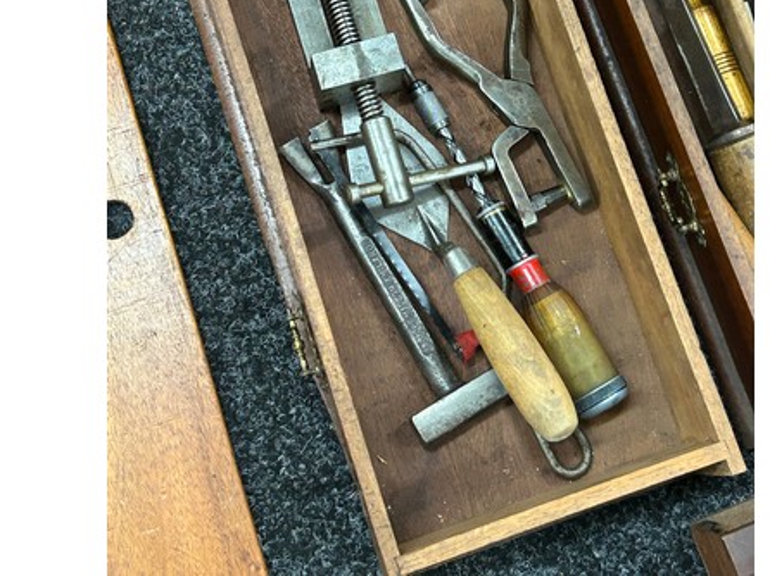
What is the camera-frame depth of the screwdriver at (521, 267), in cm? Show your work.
Edges: (429, 85), (607, 411)
Real span across the view ≈ 28.3 cm
Span in the image = √((607 − 429)² + (411 − 85)²) = 371 px
Focal length ≈ 1150 px
Distance from the camera = focal length × real span / span in the image = 1150 × 28.3 / 371 = 87.7 cm
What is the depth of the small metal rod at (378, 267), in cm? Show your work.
Edges: (291, 141), (452, 393)
Real span across the view ≈ 23.2 cm
Span in the image = √((452 − 291)² + (393 − 141)²) = 299 px
Distance from the camera = focal length × real span / span in the image = 1150 × 23.2 / 299 = 89.2 cm
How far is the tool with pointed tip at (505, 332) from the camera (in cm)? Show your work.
Edges: (448, 246), (448, 433)
Real span across the view ≈ 13.6 cm
Span in the image = 433 − 246 = 187 px
Distance from the camera = focal length × real span / span in the image = 1150 × 13.6 / 187 = 83.6 cm
